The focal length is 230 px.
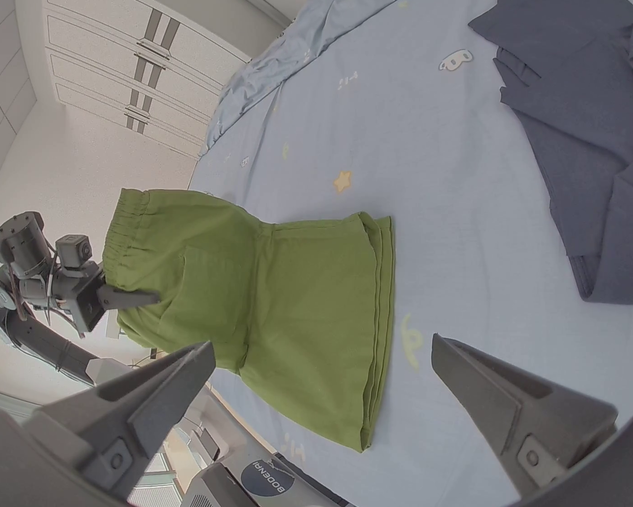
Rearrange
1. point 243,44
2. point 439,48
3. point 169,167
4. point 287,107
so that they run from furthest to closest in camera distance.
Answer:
1. point 169,167
2. point 243,44
3. point 287,107
4. point 439,48

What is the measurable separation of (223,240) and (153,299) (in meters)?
0.113

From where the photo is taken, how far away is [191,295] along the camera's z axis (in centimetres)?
26.0

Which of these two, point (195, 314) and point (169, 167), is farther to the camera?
point (169, 167)

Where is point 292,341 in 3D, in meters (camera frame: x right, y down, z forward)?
(-0.032, 0.119, 0.312)

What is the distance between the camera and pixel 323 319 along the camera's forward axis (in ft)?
0.964

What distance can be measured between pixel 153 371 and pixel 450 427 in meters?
0.234

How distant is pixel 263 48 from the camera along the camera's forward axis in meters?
1.107

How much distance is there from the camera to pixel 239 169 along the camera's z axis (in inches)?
26.89

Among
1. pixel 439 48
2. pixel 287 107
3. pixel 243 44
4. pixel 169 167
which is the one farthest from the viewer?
pixel 169 167

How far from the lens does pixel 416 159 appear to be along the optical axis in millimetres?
256

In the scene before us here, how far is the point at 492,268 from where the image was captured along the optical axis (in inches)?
7.03

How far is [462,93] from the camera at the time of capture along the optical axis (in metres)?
0.219

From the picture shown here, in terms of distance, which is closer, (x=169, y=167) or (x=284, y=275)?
(x=284, y=275)

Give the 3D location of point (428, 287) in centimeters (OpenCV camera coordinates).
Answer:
(11.1, 3.5, 21.9)

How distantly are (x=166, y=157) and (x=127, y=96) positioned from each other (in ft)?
3.090

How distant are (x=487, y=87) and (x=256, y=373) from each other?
0.492 m

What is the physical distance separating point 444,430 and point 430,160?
0.278 metres

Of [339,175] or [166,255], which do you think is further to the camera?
[339,175]

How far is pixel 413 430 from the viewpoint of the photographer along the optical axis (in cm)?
19.1

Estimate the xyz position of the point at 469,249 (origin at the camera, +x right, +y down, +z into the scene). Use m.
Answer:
(0.143, -0.002, 0.197)

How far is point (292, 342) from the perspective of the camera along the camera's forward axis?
31.0cm

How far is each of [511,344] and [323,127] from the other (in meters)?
0.434
